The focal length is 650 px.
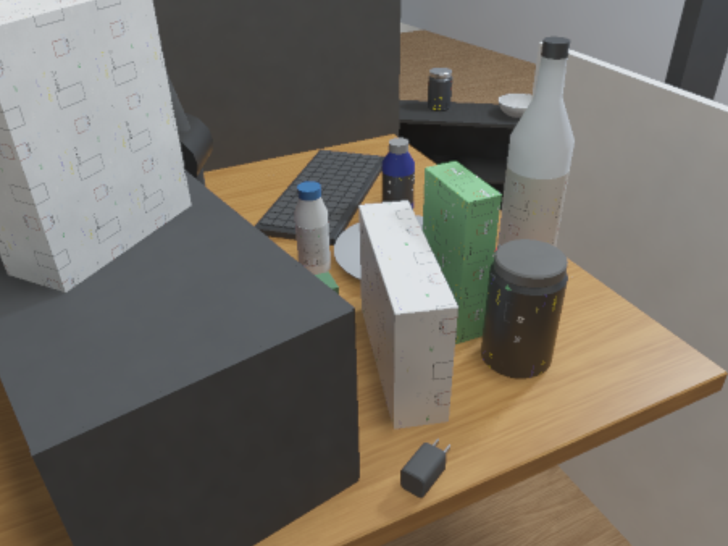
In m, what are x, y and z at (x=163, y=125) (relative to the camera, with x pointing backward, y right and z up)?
(-0.575, -0.175, 0.129)

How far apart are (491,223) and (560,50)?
0.699 feet

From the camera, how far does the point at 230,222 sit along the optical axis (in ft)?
1.99

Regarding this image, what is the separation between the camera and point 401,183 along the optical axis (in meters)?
0.99

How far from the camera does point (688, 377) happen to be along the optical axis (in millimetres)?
706

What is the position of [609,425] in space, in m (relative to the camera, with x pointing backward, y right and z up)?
(-0.652, 0.249, -0.155)

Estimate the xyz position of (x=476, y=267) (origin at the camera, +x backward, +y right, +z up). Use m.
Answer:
(-0.707, 0.124, 0.006)

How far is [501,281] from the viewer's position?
65.5 cm

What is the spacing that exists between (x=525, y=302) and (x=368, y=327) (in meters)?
0.20

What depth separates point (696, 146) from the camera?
3.566 feet

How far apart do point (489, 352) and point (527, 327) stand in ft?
0.20

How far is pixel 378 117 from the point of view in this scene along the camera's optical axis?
4.158ft

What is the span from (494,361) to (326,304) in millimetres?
279

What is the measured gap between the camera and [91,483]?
412 millimetres

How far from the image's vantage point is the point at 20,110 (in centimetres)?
44.5

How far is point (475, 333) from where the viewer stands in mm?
762

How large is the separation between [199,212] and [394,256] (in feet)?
0.63
